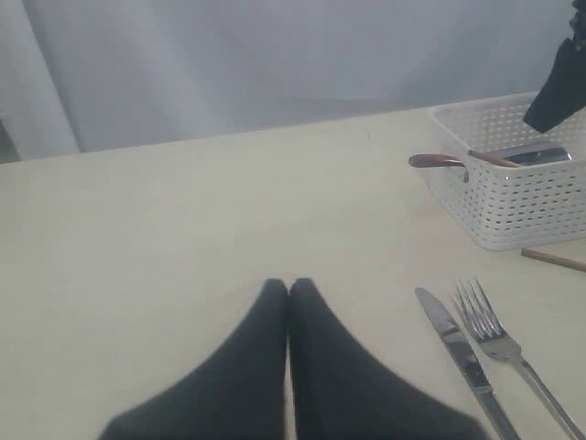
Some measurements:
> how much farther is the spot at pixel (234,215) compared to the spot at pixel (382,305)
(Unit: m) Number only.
0.129
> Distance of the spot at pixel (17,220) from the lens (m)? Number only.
0.532
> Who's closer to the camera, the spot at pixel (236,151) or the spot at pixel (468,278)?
spot at pixel (468,278)
